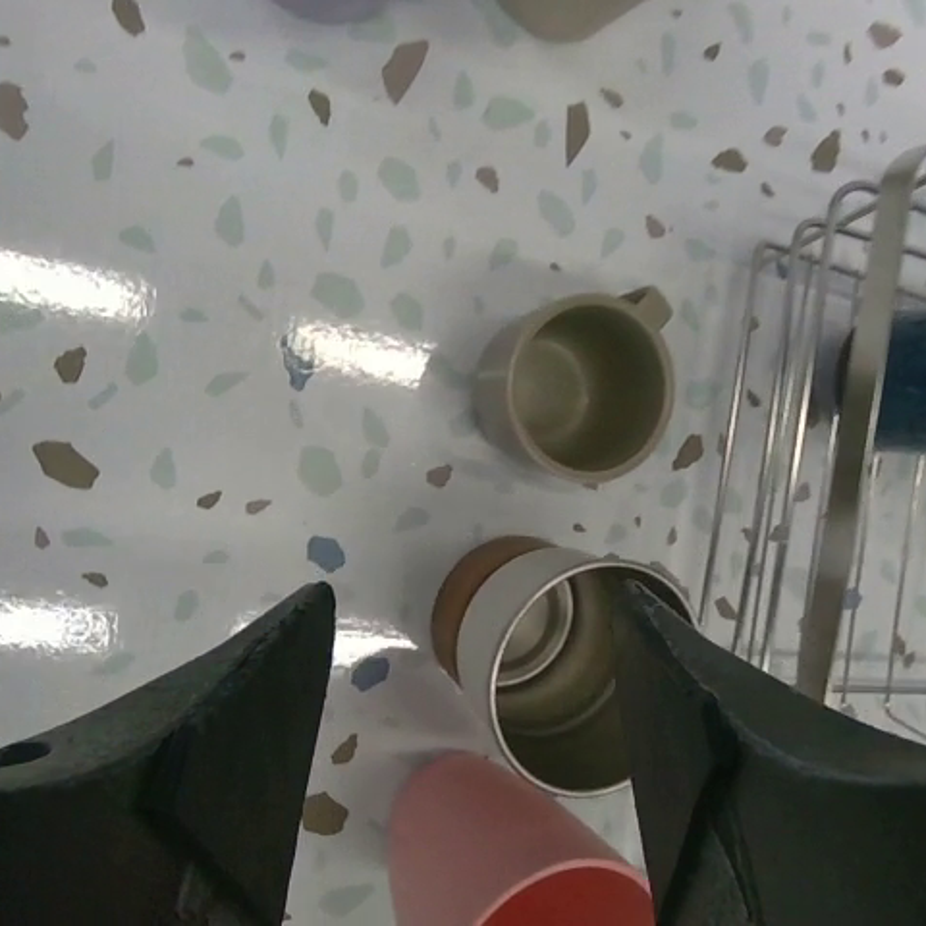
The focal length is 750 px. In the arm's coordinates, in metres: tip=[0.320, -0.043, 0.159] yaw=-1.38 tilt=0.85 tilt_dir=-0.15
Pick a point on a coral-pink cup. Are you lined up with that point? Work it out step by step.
Coral-pink cup: pixel (485, 849)
Where the gripper would land if lowered vertically: (347, 512)
Offset right in the picture: about 0.026 m
Offset up in the picture: about -0.094 m
Picture right, in the arm's axes = (cos(yaw), sin(yaw)) = (cos(-1.38), sin(-1.38)) = (0.190, -0.982)
Picture up, in the arm's axes = (-sin(yaw), cos(yaw)) = (0.982, 0.190)
Move = offset right * picture right + offset up * picture up = 0.026 * (0.190, -0.982) + (-0.094) * (0.982, 0.190) = (-0.087, -0.043) m
Target = tip + move = (0.320, -0.043) + (-0.087, -0.043) = (0.233, -0.086) m
Length of the move = sqrt((-0.087)^2 + (-0.043)^2) = 0.097 m
Lined up (within 0.02 m)? 0.097 >= 0.02, so no
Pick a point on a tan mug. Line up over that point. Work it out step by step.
Tan mug: pixel (573, 384)
Where the gripper would land if lowered vertically: (347, 512)
Offset right in the picture: about 0.090 m
Offset up in the picture: about 0.050 m
Picture right, in the arm's axes = (cos(yaw), sin(yaw)) = (cos(-1.38), sin(-1.38)) = (0.190, -0.982)
Picture up, in the arm's axes = (-sin(yaw), cos(yaw)) = (0.982, 0.190)
Move = offset right * picture right + offset up * picture up = 0.090 * (0.190, -0.982) + 0.050 * (0.982, 0.190) = (0.066, -0.079) m
Target = tip + move = (0.320, -0.043) + (0.066, -0.079) = (0.386, -0.122) m
Length of the move = sqrt(0.066^2 + (-0.079)^2) = 0.103 m
Lined up before the move (within 0.02 m)? 0.103 >= 0.02, so no
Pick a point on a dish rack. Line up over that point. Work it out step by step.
Dish rack: pixel (921, 593)
Where the gripper would land if lowered vertically: (347, 512)
Offset right in the picture: about 0.311 m
Offset up in the picture: about -0.057 m
Picture right, in the arm's axes = (cos(yaw), sin(yaw)) = (cos(-1.38), sin(-1.38)) = (0.190, -0.982)
Picture up, in the arm's axes = (-sin(yaw), cos(yaw)) = (0.982, 0.190)
Move = offset right * picture right + offset up * picture up = 0.311 * (0.190, -0.982) + (-0.057) * (0.982, 0.190) = (0.003, -0.316) m
Target = tip + move = (0.320, -0.043) + (0.003, -0.316) = (0.323, -0.359) m
Length of the move = sqrt(0.003^2 + (-0.316)^2) = 0.316 m
Lined up before the move (within 0.02 m)? 0.316 >= 0.02, so no
